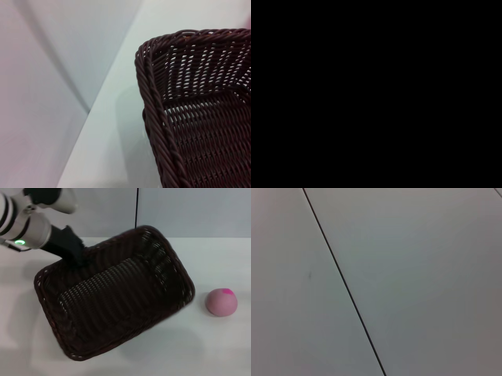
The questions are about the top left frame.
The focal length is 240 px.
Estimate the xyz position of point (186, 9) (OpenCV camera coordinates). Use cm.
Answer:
(12.7, -17.0, 47.8)

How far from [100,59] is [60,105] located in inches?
4.47

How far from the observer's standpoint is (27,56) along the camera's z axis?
0.240 meters

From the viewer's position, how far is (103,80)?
41.7 cm

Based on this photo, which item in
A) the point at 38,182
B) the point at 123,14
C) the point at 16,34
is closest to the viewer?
the point at 16,34

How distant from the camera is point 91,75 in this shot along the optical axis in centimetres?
37.4

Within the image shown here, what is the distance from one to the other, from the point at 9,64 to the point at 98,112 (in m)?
0.194

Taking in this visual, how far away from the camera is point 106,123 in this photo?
1.260ft

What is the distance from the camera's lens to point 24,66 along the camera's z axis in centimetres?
23.9

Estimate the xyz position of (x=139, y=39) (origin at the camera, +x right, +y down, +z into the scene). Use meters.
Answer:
(0.032, -0.108, 0.461)

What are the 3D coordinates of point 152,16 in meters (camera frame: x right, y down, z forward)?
(0.059, -0.158, 0.484)

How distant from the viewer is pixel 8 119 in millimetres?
234

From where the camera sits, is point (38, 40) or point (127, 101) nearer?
point (38, 40)

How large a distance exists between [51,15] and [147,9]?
0.285 meters

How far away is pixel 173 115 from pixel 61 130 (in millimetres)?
167

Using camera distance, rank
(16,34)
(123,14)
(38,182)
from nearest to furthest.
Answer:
1. (16,34)
2. (38,182)
3. (123,14)

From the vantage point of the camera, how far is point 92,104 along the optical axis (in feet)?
1.302

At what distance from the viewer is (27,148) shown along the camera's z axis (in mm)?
271

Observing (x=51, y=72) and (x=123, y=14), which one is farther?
(x=123, y=14)

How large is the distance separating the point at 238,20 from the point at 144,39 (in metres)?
0.176

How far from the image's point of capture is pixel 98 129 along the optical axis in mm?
381

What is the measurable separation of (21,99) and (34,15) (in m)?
0.084

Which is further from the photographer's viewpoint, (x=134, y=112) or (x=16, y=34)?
(x=134, y=112)
